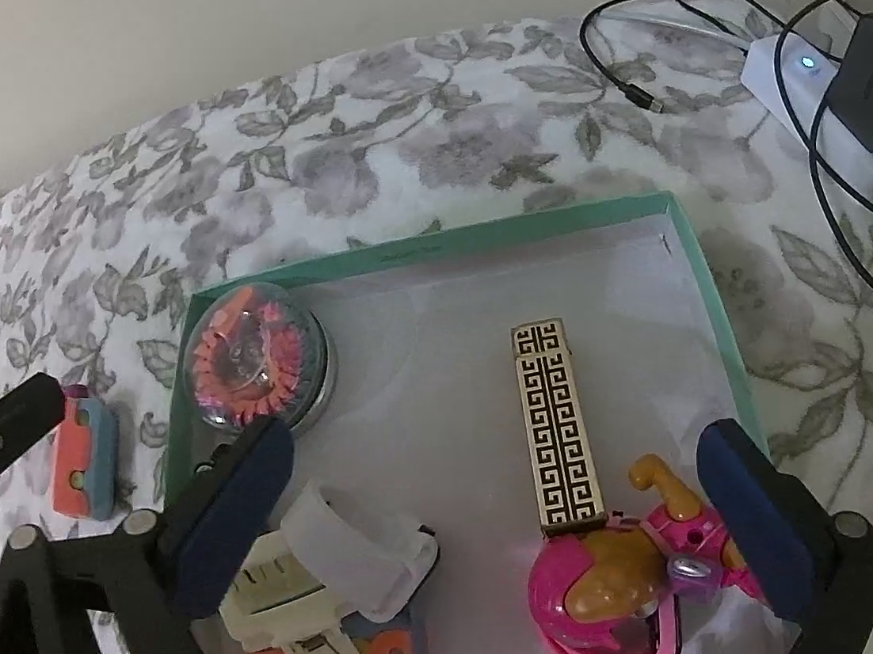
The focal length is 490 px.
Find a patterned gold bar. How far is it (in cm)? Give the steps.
Location: (556, 423)
Opposite edges: (527, 430), (581, 418)
Size in the image = √((581 - 527)² + (430 - 418)²) = 55 px
Real size ≈ 1.9 cm
Depth = focal length × real size / size in the image = 490 × 1.9 / 55 = 16.9 cm
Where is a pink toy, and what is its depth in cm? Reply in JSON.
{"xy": [622, 590], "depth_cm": 10.9}
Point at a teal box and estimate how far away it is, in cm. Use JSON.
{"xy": [709, 289], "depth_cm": 17.3}
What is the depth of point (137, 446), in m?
0.21
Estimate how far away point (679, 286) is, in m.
0.20
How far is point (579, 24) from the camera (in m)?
0.32
